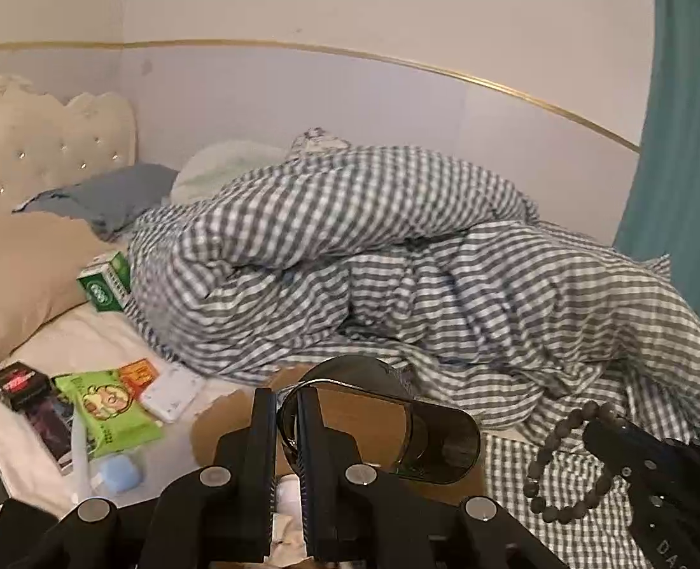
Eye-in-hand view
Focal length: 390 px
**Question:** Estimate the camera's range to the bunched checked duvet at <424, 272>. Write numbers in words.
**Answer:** sixty-one centimetres

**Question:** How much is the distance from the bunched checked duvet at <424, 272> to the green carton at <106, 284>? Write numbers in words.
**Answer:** fifty-seven centimetres

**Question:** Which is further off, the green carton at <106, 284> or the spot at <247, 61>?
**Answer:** the spot at <247, 61>

